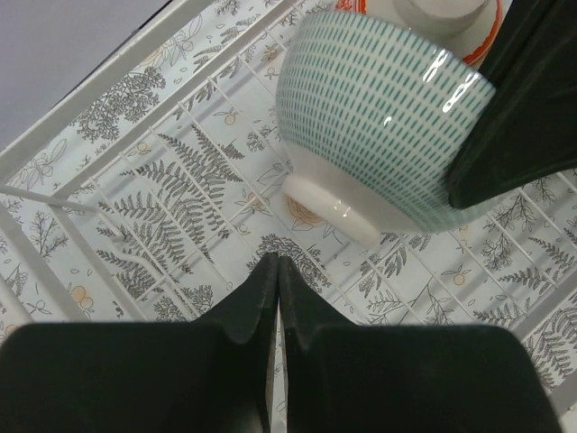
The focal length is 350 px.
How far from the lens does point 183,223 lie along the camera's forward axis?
275mm

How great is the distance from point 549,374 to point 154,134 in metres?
0.351

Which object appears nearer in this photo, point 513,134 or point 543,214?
point 513,134

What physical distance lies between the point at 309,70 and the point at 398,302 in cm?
19.9

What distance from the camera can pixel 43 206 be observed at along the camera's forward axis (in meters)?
0.279

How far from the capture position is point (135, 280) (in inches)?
10.67

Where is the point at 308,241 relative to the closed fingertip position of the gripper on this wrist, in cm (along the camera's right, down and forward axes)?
(2.2, -0.2, 12.2)

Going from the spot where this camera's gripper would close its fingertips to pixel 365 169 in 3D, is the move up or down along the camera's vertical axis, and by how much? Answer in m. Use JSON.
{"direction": "up", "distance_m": 0.035}

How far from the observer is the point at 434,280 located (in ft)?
0.874

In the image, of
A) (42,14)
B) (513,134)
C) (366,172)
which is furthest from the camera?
(42,14)

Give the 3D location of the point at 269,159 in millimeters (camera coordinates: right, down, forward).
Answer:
(-10, -48, 278)

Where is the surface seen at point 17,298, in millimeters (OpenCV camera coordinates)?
(-205, 61, 271)

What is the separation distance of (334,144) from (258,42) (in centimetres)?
20.8

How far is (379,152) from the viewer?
11.4 centimetres

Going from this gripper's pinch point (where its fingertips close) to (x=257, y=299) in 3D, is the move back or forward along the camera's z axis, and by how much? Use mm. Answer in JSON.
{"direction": "back", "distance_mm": 55}

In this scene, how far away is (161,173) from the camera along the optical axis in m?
0.279

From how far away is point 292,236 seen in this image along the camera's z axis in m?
0.272

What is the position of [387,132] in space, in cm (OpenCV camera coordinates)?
(3.3, -2.7, 11.0)

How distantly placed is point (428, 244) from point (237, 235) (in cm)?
14.6

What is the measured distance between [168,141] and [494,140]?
0.240 m

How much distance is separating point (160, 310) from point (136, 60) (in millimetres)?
175

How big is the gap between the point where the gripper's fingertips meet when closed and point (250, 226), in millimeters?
127

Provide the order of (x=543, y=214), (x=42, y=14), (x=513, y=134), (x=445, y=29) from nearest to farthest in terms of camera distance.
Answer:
1. (x=513, y=134)
2. (x=445, y=29)
3. (x=42, y=14)
4. (x=543, y=214)

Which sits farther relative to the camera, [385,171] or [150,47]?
[150,47]

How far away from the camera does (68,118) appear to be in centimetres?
18.2

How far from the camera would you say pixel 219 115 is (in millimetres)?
283

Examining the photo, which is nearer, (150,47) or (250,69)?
(150,47)
